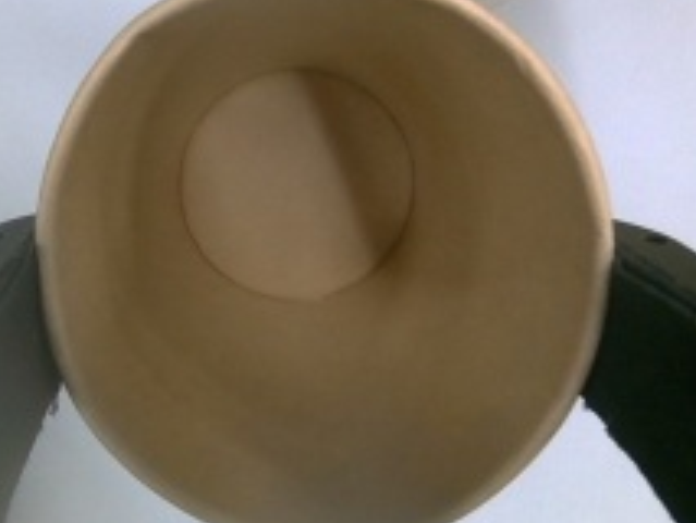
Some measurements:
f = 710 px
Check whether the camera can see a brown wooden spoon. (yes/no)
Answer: No
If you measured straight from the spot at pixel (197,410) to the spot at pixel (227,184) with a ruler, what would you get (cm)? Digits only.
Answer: 7.3
